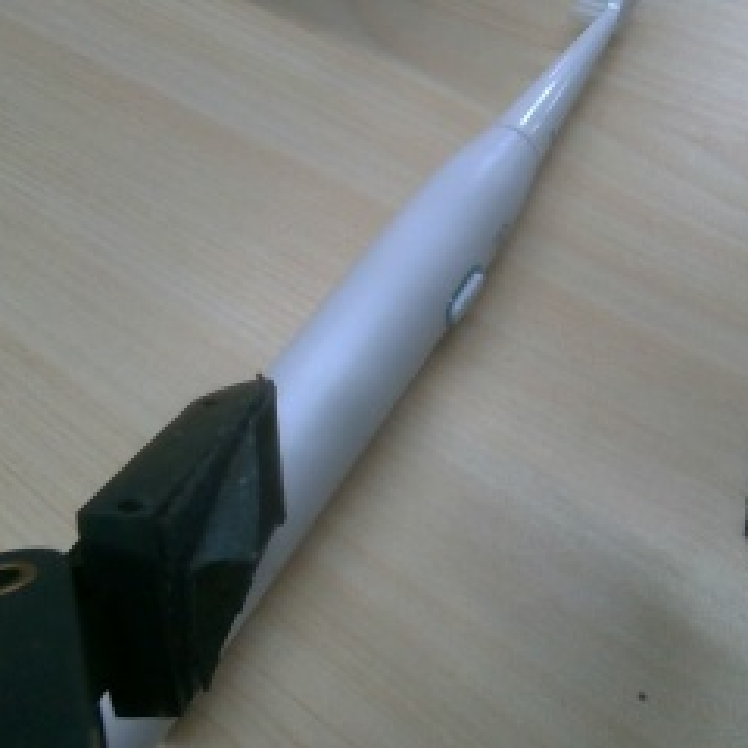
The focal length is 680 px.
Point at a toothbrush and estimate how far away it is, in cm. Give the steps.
Pixel: (397, 319)
Opposite edges: (356, 263), (450, 330)
Apparent span = sqrt((450 - 356)^2 + (330 - 263)^2) = 115 px
True span: about 2.5 cm
Depth = focal length * true span / apparent span = 680 * 2.5 / 115 = 14.8 cm
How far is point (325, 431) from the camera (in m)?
0.134
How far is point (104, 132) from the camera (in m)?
0.199
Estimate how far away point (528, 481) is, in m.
0.144
